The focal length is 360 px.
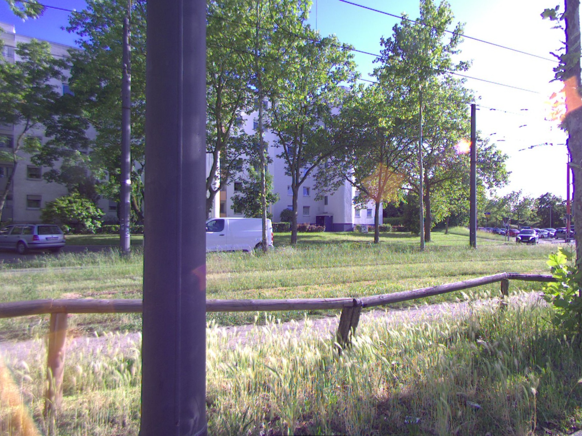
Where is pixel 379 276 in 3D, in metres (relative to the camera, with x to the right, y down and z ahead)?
(2.32, 1.48, 9.20)

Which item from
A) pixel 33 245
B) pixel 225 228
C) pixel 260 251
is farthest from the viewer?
pixel 33 245

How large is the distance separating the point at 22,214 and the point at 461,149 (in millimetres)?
40642

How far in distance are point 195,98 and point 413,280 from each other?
757 cm

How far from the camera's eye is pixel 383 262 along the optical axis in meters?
12.5

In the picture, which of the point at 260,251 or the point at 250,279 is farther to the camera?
the point at 260,251

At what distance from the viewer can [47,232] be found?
1869 centimetres

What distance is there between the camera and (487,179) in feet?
109

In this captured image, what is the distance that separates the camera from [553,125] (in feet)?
14.4

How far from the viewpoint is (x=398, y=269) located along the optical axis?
10.3 meters

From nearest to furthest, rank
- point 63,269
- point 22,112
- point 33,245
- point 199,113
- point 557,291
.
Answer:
point 199,113 < point 557,291 < point 63,269 < point 33,245 < point 22,112

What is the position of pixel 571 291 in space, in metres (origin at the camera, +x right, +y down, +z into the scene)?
(3.39, 0.86, 4.09)

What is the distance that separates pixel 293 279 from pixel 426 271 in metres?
4.03

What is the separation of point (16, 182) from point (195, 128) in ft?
140

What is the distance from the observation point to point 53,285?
7.86m

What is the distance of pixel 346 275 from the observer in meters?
9.21

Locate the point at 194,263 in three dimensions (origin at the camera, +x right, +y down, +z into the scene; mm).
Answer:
(-2911, 1337, 11125)

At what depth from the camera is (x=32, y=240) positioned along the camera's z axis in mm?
18191

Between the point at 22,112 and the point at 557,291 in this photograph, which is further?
the point at 22,112

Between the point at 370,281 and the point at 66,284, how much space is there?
668 centimetres

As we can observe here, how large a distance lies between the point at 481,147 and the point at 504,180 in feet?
13.5

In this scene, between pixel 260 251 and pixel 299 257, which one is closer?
pixel 299 257

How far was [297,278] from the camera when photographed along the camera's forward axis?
8600 millimetres
